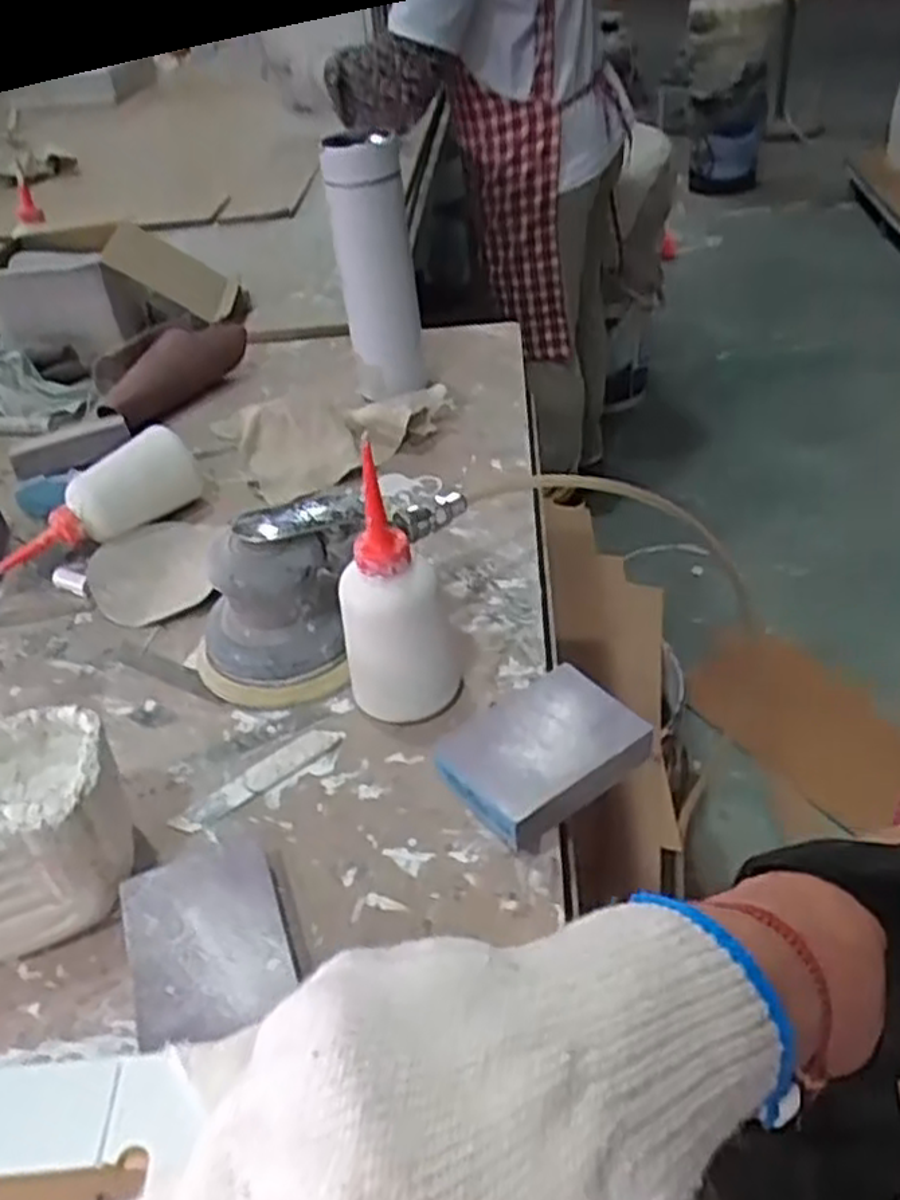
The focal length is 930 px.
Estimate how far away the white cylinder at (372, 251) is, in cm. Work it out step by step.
Edge pixels: (357, 134), (389, 397)
True span ~ 22.8 cm
Span in pixels = sqrt((389 - 357)**2 + (397 - 134)**2) = 265 px
Distance from the camera = focal length * true span / span in pixels = 930 * 22.8 / 265 = 80.0 cm
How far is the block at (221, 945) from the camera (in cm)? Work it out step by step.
Edge pixels: (189, 850), (224, 1037)
True span ~ 8.9 cm
Span in pixels = sqrt((224 - 189)**2 + (1037 - 850)**2) = 190 px
Distance from the camera = focal length * true span / span in pixels = 930 * 8.9 / 190 = 43.6 cm
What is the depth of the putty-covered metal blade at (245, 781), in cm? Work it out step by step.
Edge pixels: (180, 831), (334, 732)
True span ~ 10.4 cm
Span in pixels = sqrt((334 - 180)**2 + (831 - 732)**2) = 183 px
Distance from the camera = focal length * true span / span in pixels = 930 * 10.4 / 183 = 52.9 cm
